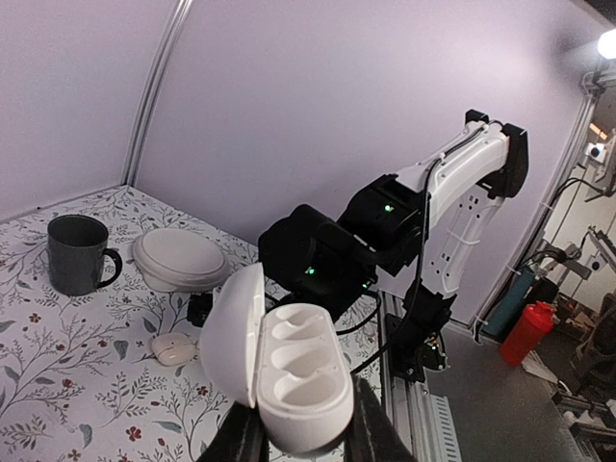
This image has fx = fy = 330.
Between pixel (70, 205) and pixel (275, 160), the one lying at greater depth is pixel (275, 160).
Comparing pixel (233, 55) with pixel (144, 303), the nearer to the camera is pixel (144, 303).
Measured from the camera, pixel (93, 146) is 25.0 inches away.
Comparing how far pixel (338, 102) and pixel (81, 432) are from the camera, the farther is pixel (338, 102).
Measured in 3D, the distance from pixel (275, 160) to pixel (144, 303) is 17.5 inches.
